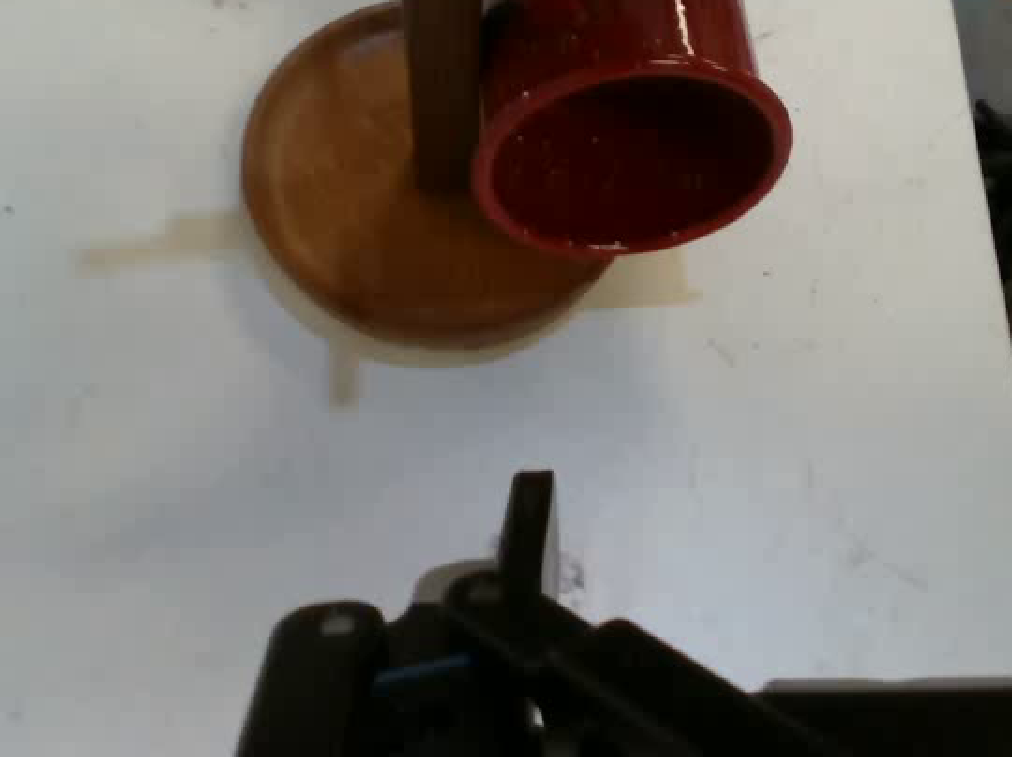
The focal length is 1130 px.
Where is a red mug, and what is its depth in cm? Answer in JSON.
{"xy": [633, 135], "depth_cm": 40.4}
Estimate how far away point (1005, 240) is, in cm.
89.7
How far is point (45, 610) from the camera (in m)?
0.368
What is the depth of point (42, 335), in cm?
40.3
